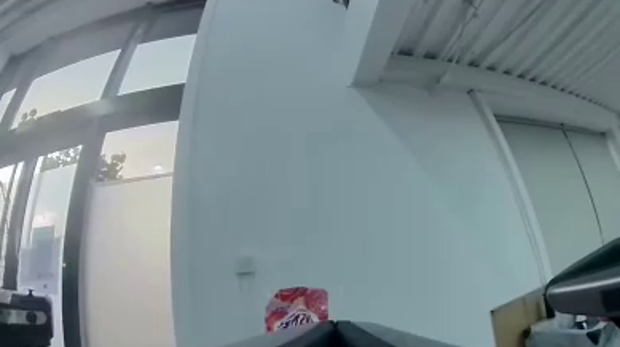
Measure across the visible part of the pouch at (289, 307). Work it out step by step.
Real size ≈ 21.3 cm
Edge pixels: (265, 313), (328, 299)
Apparent size = √((328 − 265)² + (313 − 299)²) = 65 px
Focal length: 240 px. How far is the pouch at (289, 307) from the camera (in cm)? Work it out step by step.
Distance = focal length × real size / apparent size = 240 × 21.3 / 65 = 78.6 cm
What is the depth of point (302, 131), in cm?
150.9
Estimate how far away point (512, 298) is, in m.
1.382
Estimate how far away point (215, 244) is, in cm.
118.6
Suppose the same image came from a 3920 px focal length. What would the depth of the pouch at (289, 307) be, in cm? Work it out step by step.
Distance = focal length × real size / apparent size = 3920 × 21.3 / 65 = 1284.6 cm
